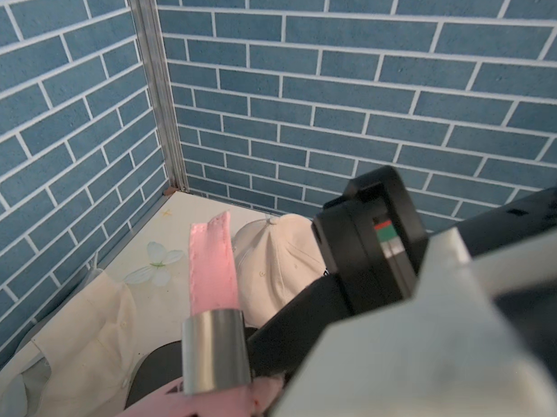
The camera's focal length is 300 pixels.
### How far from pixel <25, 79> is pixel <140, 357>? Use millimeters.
392

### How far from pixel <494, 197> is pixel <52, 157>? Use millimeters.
731

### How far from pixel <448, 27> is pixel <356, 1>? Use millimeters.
128

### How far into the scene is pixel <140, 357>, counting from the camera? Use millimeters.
411

